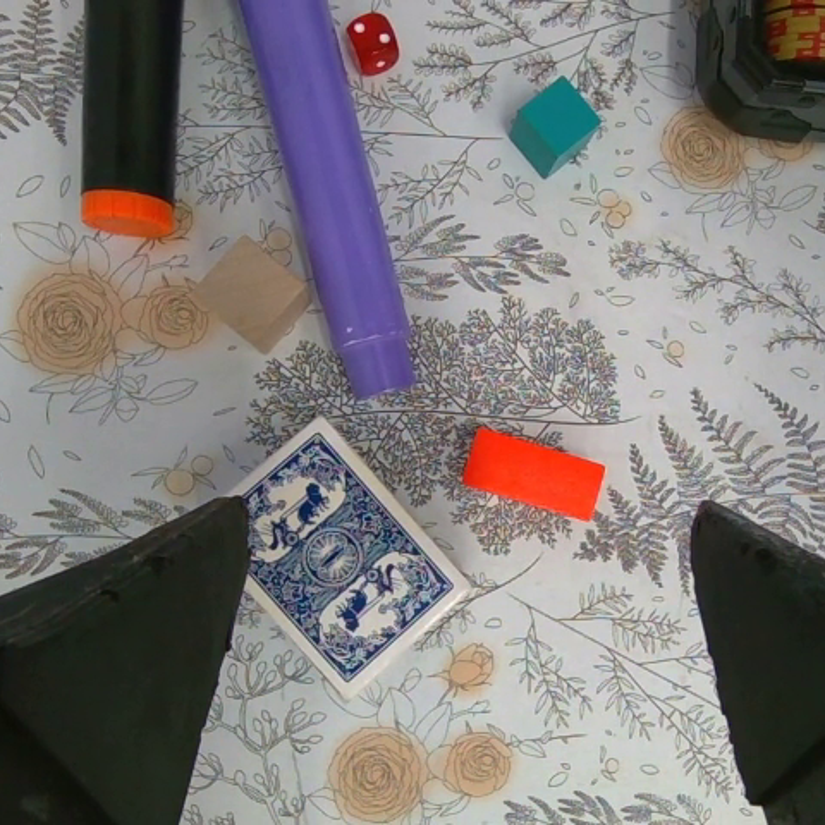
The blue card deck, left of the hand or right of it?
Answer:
Left
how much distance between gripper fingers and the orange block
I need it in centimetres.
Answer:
Approx. 14.9cm
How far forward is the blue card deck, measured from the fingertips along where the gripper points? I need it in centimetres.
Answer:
Approx. 5.9cm
